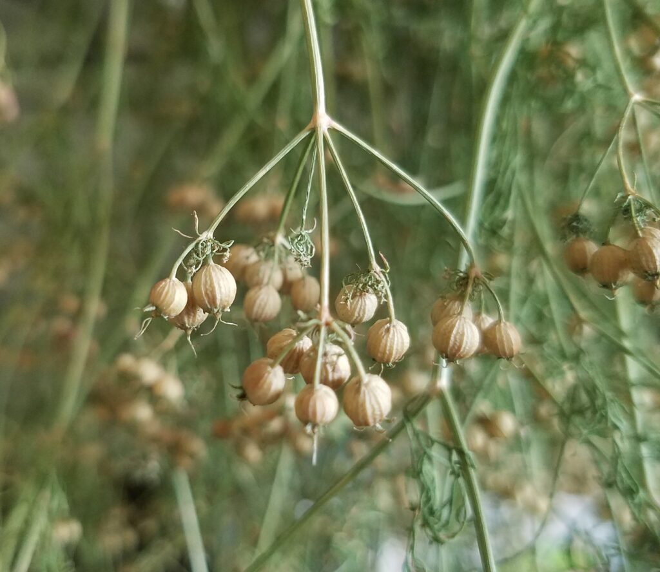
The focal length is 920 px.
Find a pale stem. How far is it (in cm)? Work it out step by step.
Pixel: (323, 228)
Endpoints: (321, 125), (326, 321)
Size in the image = √((326 - 321)² + (321 - 125)²) = 196 px
True size ≈ 1.6 cm
Depth = focal length × true size / size in the image = 920 × 1.6 / 196 = 7.5 cm
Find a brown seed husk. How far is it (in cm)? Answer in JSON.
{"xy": [367, 400], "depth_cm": 7.5}
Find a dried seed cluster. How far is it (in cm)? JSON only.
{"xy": [470, 331], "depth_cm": 7.8}
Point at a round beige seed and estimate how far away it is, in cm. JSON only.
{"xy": [214, 288], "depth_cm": 7.5}
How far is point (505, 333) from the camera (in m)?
0.082
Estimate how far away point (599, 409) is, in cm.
9.9
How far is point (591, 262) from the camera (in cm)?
8.5
